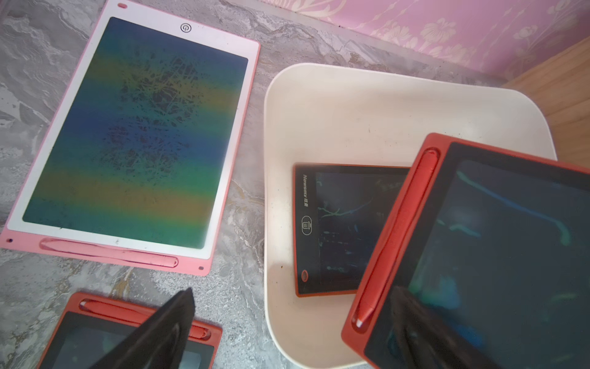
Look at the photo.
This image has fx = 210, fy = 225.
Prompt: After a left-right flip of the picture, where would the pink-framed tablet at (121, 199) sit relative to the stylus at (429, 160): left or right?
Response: right

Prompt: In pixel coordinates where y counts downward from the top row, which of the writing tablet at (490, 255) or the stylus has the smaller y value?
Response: the stylus

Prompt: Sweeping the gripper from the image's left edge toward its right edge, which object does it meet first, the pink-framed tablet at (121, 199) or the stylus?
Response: the pink-framed tablet

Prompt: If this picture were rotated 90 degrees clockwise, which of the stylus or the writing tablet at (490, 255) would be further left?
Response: the writing tablet

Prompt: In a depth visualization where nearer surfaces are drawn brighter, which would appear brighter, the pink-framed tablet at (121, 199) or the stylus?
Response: the stylus

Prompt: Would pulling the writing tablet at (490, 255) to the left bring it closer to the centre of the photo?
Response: yes

